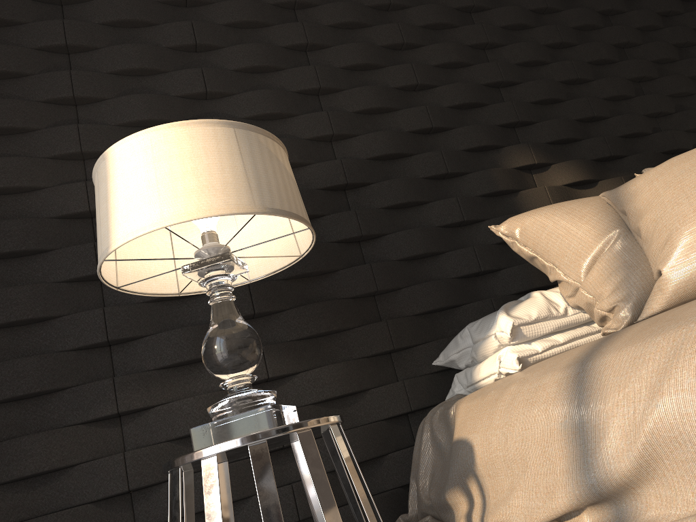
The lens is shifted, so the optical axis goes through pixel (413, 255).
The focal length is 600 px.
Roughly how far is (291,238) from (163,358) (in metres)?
0.54

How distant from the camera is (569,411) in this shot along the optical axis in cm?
107

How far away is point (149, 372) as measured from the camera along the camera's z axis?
166 centimetres

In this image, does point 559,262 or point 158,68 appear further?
point 158,68

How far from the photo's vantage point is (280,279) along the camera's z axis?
1.89 m

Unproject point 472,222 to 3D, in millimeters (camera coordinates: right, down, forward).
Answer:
(217, -121, 2222)

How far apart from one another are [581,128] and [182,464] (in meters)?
2.12

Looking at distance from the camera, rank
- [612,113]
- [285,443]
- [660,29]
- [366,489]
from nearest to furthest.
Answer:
[366,489]
[285,443]
[612,113]
[660,29]

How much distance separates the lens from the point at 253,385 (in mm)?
1757

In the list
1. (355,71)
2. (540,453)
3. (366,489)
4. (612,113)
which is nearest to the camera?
(540,453)

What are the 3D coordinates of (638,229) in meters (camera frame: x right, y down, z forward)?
(0.53, -0.06, 1.40)

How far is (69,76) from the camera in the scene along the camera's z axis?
6.18 ft

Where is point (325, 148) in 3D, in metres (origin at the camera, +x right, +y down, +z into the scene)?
(-0.31, -0.38, 2.15)

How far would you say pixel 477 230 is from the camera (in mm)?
2223

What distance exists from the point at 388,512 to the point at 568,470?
2.77 feet

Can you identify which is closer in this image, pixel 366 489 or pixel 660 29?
pixel 366 489

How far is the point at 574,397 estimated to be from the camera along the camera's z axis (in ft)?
3.50

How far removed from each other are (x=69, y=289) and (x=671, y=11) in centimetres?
305

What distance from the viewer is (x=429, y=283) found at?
203cm

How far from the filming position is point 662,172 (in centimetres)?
138

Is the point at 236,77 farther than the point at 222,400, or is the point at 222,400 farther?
the point at 236,77

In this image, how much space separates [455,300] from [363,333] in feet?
1.15

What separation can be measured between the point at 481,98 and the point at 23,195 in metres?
1.64
